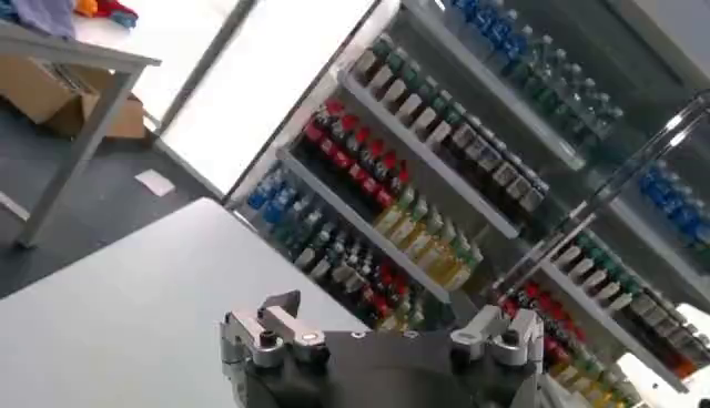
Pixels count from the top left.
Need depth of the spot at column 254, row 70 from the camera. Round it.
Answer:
1.9 meters
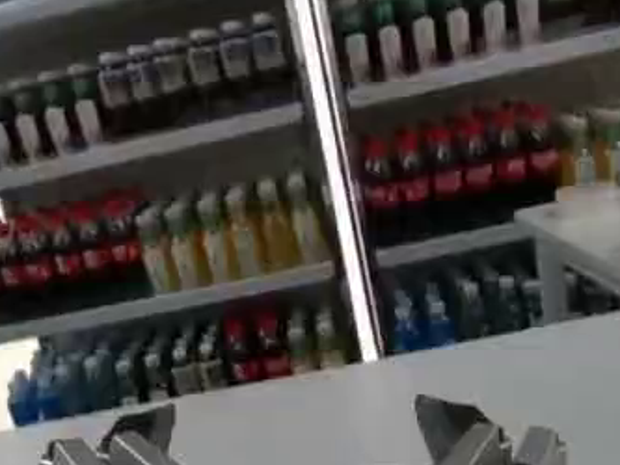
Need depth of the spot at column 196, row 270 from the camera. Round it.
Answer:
1.4 meters
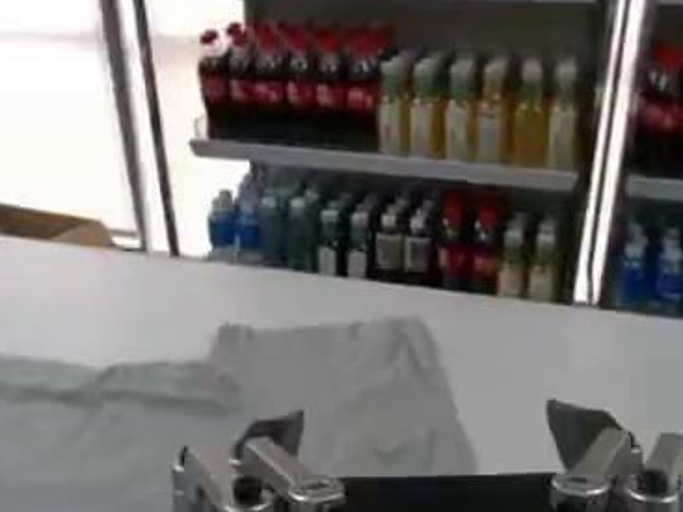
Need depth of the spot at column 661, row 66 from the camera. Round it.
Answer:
1.1 meters
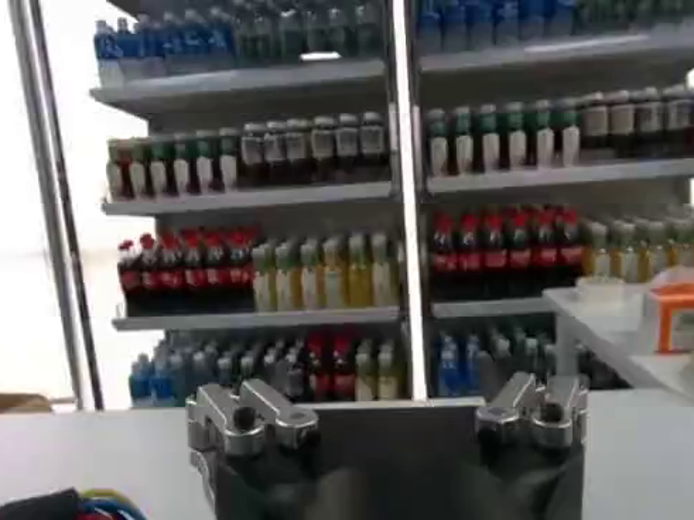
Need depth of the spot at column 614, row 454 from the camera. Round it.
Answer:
0.4 meters
